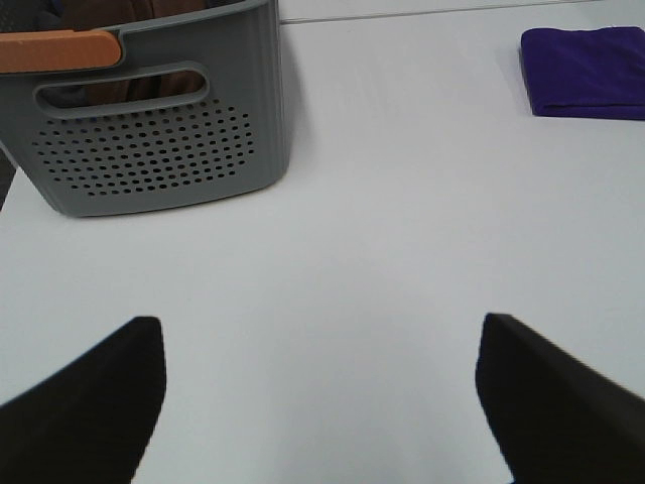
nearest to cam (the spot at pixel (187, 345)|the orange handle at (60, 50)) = The orange handle at (60, 50)
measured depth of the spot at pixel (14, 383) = 14.8 in
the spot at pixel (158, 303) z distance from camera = 16.4 in
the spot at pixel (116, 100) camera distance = 14.9 in
